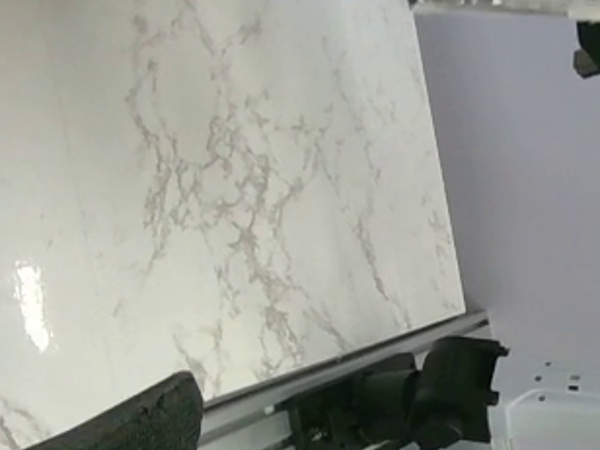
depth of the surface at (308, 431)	63.9 cm
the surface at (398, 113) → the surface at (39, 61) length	43.9 cm
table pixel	(90, 110)
